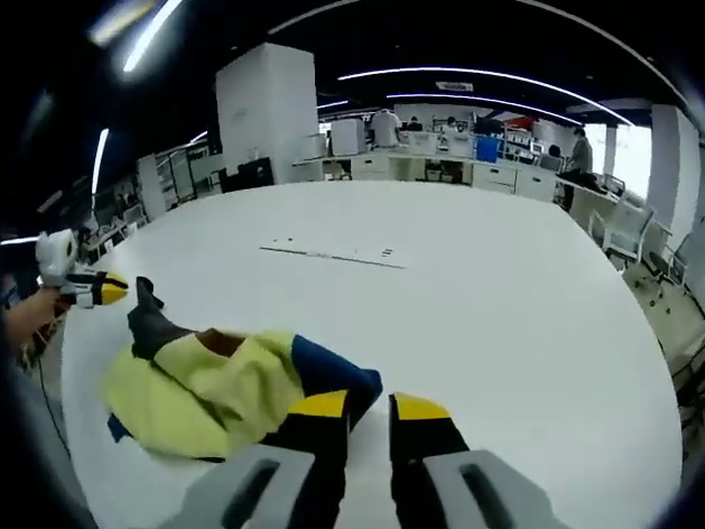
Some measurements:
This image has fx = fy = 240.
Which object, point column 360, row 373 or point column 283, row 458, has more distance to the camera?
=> Point column 360, row 373
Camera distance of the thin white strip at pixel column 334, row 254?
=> 0.383 m
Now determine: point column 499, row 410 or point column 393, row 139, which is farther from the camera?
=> Point column 393, row 139
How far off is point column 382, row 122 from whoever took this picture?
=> 3.654 m
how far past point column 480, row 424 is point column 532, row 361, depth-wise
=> 0.034 m
